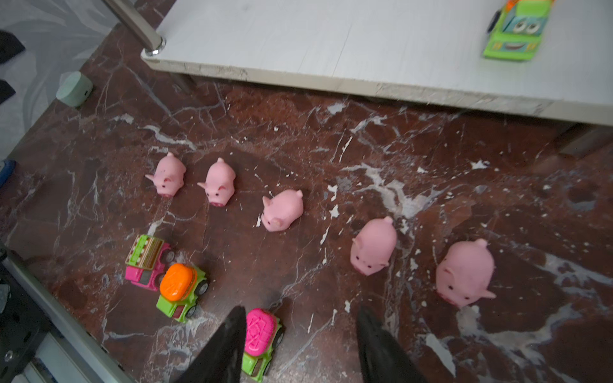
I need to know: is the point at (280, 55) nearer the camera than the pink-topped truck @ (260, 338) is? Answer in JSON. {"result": false}
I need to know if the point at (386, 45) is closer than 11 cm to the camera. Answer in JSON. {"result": false}
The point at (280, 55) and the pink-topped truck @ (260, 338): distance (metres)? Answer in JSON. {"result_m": 0.246}
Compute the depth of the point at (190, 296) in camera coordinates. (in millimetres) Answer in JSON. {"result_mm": 213}
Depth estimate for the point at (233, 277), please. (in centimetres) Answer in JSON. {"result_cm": 22.4}
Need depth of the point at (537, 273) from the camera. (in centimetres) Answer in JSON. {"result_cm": 17.0}
